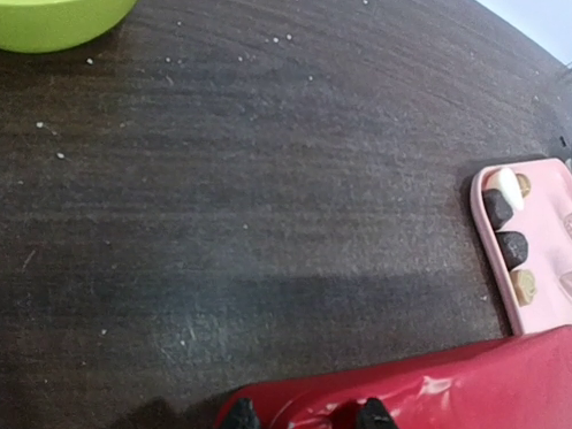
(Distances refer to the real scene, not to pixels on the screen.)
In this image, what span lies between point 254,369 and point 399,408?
7.2 centimetres

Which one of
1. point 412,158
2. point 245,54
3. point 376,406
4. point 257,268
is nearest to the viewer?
point 376,406

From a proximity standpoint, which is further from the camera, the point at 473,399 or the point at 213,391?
the point at 213,391

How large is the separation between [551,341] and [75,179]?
0.716 ft

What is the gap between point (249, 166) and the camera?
0.597 ft

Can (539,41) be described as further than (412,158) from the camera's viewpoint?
Yes

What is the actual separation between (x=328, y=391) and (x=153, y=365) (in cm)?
7.6

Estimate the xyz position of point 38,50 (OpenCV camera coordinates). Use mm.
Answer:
(-108, -71, 134)

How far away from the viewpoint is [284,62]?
0.716 ft

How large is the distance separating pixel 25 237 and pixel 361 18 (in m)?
0.27

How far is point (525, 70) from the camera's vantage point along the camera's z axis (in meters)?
0.43

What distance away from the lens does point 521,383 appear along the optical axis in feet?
0.39

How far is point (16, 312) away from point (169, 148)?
0.310 ft

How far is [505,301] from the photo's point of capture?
0.23m

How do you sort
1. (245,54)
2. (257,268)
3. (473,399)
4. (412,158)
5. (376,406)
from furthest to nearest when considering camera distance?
1. (412,158)
2. (245,54)
3. (257,268)
4. (473,399)
5. (376,406)

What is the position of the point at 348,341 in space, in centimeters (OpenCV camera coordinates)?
(2.9, 5.9, 17.2)

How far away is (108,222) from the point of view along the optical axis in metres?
0.14

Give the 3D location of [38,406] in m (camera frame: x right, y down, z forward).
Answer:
(-0.089, 0.067, 0.107)

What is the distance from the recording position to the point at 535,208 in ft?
0.97

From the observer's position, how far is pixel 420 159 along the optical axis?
24.3 cm

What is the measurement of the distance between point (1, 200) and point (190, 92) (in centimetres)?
10.2

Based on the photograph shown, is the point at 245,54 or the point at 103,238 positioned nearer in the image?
the point at 103,238

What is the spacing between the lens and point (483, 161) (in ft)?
0.93
